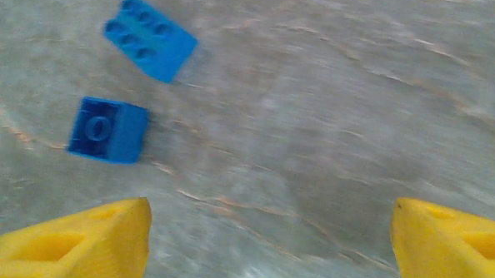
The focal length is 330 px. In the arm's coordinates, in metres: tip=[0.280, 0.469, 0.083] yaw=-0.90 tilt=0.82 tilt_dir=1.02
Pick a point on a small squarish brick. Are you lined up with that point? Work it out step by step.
Small squarish brick: at (107, 130)
Spot straight below the gripper: (317, 205)
Gap right in the image ~ -0.105 m
Gap up in the image ~ 0.038 m
Image right, in the arm's axes = (cos(yaw), sin(yaw)) = (cos(-0.90), sin(-0.90)) = (0.622, -0.783)
Image up, in the arm's axes = (-sin(yaw), cos(yaw)) = (0.783, 0.622)
Move = gap right * image right + gap up * image up = -0.105 * (0.622, -0.783) + 0.038 * (0.783, 0.622) = (-0.036, 0.106) m
New position = tip + move = (0.280, 0.469) + (-0.036, 0.106) = (0.244, 0.575) m
Distance to move = sqrt((-0.036)**2 + 0.106**2) = 0.112 m
Lined up (within 0.02 m)? 0.112 >= 0.02, so no
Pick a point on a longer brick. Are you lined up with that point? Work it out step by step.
Longer brick: at (150, 48)
Spot straight below the gripper: (317, 205)
Gap right in the image ~ -0.083 m
Gap up in the image ~ 0.082 m
Image right, in the arm's axes = (cos(yaw), sin(yaw)) = (cos(-0.90), sin(-0.90)) = (0.622, -0.783)
Image up, in the arm's axes = (-sin(yaw), cos(yaw)) = (0.783, 0.622)
Move = gap right * image right + gap up * image up = -0.083 * (0.622, -0.783) + 0.082 * (0.783, 0.622) = (0.013, 0.116) m
New position = tip + move = (0.280, 0.469) + (0.013, 0.116) = (0.293, 0.585) m
Distance to move = sqrt(0.013**2 + 0.116**2) = 0.117 m
Lined up (within 0.02 m)? 0.117 >= 0.02, so no
